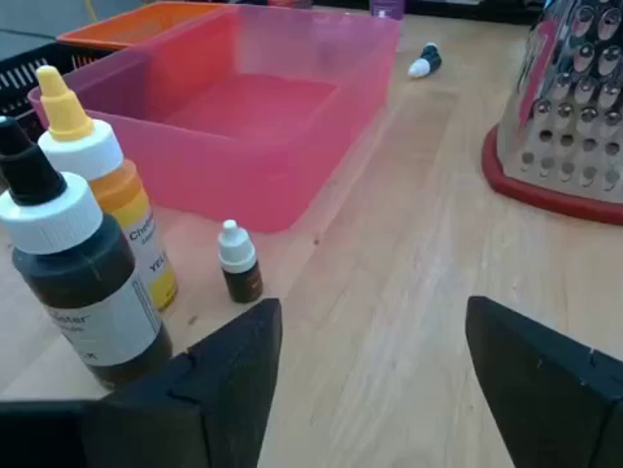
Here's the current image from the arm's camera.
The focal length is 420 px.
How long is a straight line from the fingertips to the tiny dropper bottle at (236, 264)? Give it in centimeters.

11.3

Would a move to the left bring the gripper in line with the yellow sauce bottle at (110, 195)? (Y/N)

Y

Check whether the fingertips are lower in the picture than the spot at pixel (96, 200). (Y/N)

Y

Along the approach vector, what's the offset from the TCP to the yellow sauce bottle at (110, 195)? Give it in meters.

0.070

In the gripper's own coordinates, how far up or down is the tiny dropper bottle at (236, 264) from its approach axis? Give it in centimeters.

2.7 down

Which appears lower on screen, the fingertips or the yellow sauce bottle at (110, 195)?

the fingertips

